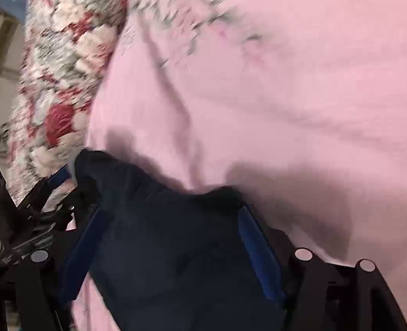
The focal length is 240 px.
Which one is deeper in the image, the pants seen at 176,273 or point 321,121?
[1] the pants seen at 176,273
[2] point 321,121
1
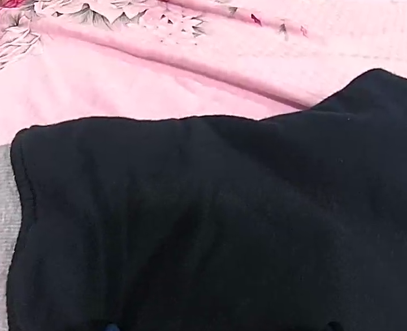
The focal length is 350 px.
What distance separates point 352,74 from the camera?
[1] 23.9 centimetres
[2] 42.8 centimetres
1
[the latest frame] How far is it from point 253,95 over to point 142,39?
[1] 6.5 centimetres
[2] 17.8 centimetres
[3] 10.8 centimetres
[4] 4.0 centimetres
3
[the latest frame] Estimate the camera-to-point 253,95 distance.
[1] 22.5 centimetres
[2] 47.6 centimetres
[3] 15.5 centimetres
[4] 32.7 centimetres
1
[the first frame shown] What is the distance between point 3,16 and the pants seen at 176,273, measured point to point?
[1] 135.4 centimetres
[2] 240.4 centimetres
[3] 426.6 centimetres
2
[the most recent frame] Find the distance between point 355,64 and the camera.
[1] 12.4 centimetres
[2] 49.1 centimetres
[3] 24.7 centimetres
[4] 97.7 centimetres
3
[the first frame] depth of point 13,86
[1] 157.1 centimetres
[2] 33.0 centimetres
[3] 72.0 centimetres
1
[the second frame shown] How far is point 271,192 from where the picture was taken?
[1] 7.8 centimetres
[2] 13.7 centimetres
2
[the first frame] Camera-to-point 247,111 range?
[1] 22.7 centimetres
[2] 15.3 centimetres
2
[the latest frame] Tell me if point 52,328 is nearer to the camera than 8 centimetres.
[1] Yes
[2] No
2
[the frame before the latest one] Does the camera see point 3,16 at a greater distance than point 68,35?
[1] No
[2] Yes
2
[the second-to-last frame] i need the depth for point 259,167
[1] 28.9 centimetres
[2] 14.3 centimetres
2
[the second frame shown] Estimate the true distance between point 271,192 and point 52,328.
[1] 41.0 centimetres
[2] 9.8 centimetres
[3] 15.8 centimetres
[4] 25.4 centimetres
2
